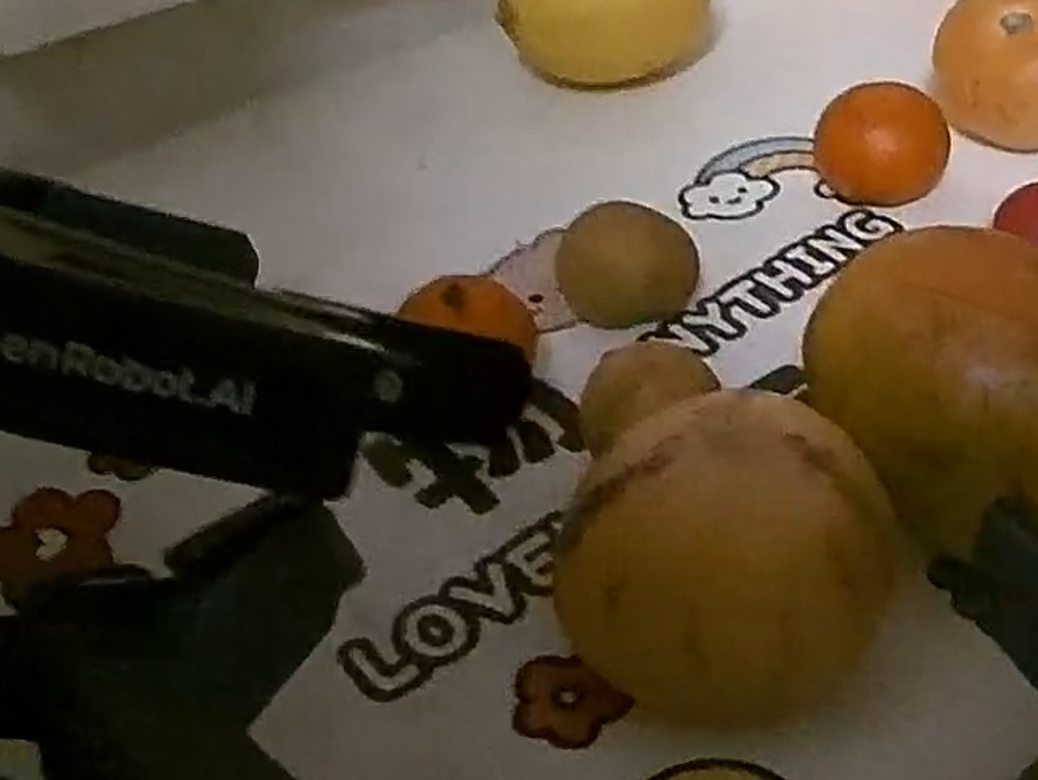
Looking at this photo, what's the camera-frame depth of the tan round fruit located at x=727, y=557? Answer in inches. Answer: Somewhere near 6.3 in.
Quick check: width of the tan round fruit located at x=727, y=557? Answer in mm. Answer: It's about 48 mm across.
